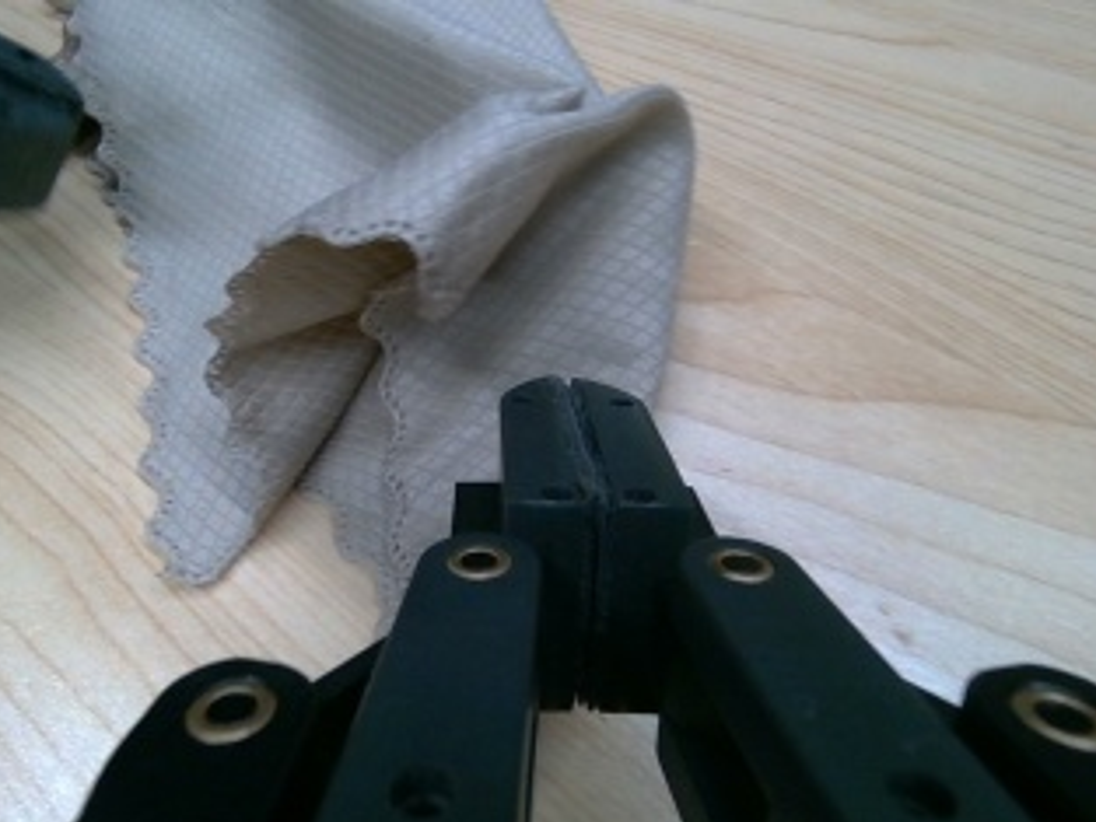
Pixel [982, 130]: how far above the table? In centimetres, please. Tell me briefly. Relative to the table, the height of pixel [982, 130] is 0.0 cm.
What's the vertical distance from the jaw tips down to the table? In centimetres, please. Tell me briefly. The fingertips are 1.7 cm off the table.
